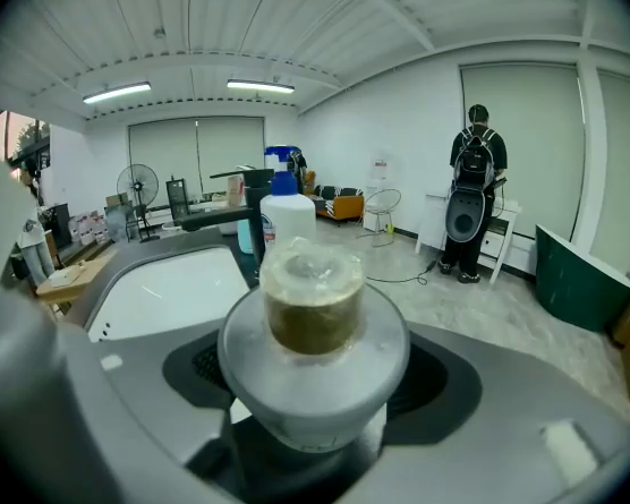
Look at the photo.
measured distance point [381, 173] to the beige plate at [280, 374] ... Not found.
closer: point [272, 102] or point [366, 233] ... Point [366, 233].
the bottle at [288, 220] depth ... 0.17 meters.
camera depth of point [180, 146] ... 3.14 meters.
